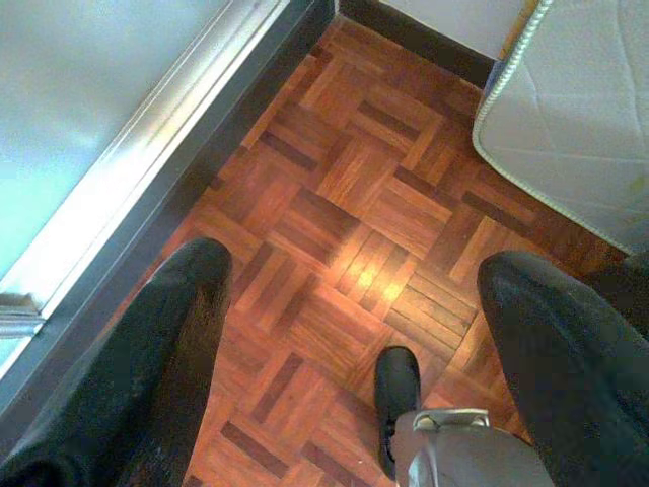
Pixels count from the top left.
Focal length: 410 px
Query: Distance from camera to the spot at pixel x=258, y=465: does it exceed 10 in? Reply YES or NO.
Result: YES
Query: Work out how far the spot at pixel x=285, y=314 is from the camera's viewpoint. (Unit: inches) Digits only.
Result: 26.5
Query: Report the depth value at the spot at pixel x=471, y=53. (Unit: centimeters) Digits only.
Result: 68.5
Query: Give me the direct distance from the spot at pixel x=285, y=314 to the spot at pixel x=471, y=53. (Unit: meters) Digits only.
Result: 0.529
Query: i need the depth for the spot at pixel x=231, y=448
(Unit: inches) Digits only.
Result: 25.1
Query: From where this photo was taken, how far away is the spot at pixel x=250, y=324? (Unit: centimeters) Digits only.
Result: 67.1
